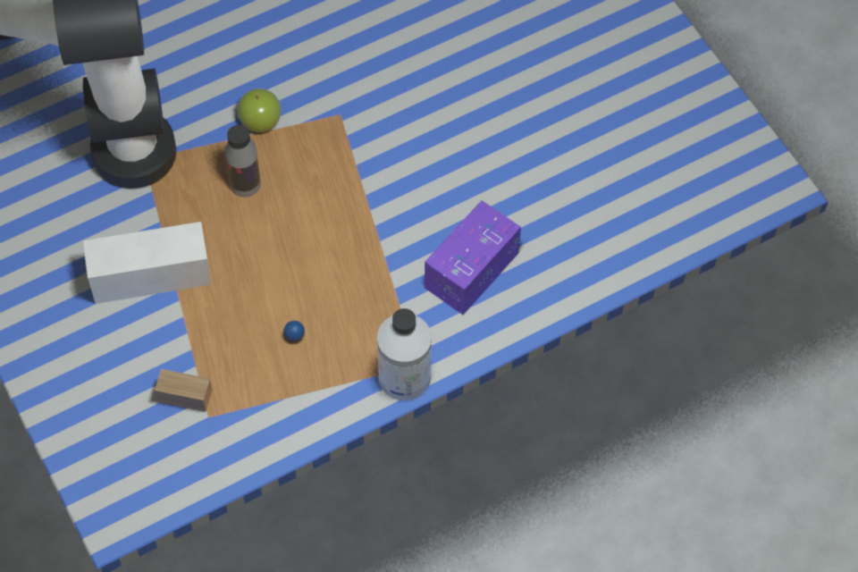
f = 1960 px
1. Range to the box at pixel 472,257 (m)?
2.59 m
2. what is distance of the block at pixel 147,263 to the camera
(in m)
2.58 m
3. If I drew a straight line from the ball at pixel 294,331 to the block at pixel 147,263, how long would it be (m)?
0.21 m
